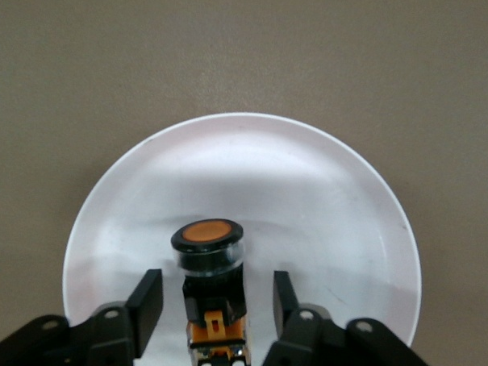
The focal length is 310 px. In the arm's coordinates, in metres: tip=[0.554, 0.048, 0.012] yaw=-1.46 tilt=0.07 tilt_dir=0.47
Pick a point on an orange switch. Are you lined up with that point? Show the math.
Orange switch: pixel (212, 257)
Where the gripper would land: (219, 287)
Error right in the picture ~ 0.000 m
Error up in the picture ~ 0.024 m
Picture right, in the arm's axes = (cos(yaw), sin(yaw)) = (cos(-1.46), sin(-1.46)) = (0.111, -0.994)
Picture up, in the arm's axes = (-sin(yaw), cos(yaw)) = (0.994, 0.111)
Move = error right * picture right + error up * picture up = 0.000 * (0.111, -0.994) + 0.024 * (0.994, 0.111) = (0.024, 0.003) m
Goal = tip + move = (0.554, 0.048) + (0.024, 0.003) = (0.578, 0.051) m
Distance to move = sqrt(0.024**2 + 0.003**2) = 0.024 m
Lined up (within 0.02 m)? 0.024 >= 0.02, so no
